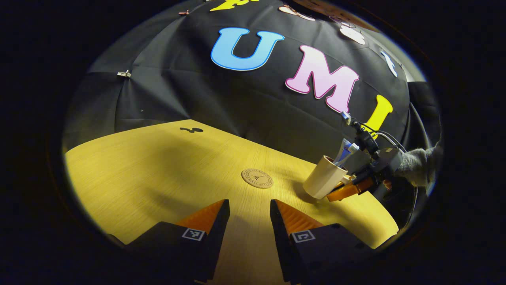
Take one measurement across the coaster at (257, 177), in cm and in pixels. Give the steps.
Physical span ≈ 9.2 cm
Opposite edges: (241, 172), (272, 184)
Span in pixels = √((272 − 241)² + (184 − 172)²) = 33 px
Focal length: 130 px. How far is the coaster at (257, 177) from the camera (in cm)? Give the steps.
Distance = focal length × physical span / span in pixels = 130 × 9.2 / 33 = 36.2 cm
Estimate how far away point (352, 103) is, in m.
0.47
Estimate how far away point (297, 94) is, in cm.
51.5
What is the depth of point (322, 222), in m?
0.21
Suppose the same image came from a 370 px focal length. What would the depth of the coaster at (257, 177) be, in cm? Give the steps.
Distance = focal length × physical span / span in pixels = 370 × 9.2 / 33 = 103.2 cm
